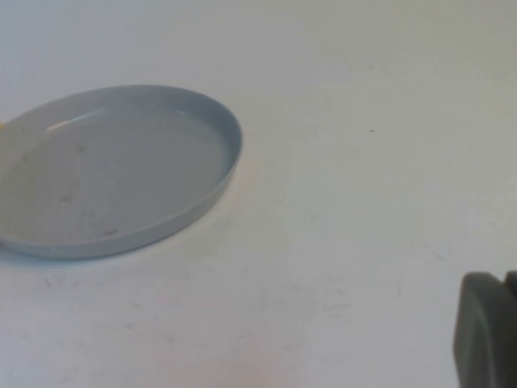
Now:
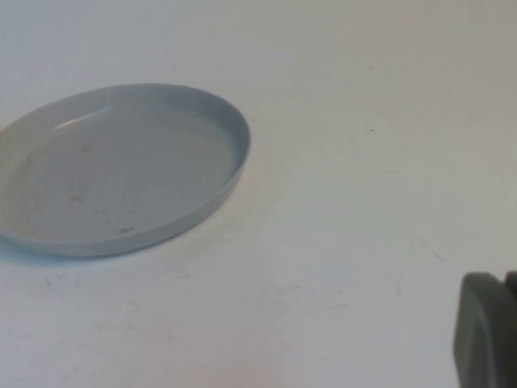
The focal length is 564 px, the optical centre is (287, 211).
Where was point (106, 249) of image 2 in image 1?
[99, 250]
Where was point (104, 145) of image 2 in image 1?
[96, 146]
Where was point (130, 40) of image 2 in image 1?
[123, 42]
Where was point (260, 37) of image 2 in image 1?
[253, 38]
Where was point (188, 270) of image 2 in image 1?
[180, 271]
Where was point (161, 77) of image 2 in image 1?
[154, 79]
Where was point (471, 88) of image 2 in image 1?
[462, 88]
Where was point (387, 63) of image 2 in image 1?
[379, 64]
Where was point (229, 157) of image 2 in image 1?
[221, 157]
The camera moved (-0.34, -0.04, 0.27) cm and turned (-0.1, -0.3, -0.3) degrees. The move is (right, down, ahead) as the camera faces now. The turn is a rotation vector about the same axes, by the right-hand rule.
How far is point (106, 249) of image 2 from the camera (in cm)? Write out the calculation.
Same point in image 1: (99, 250)
Lens distortion: small
Corrected for the turn = (99, 250) rotated by (0.1, 0.3, 0.3) degrees = (102, 248)
Shift in x = 102 − 106 = -4 px, too small to triangulate
Depth by eye ≈ 32.3 cm
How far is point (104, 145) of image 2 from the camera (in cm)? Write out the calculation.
Same point in image 1: (96, 146)
Lens distortion: small
Corrected for the turn = (96, 146) rotated by (0.1, 0.3, 0.3) degrees = (100, 144)
Shift in x = 100 − 104 = -4 px, too small to triangulate
Depth by eye ≈ 42.1 cm
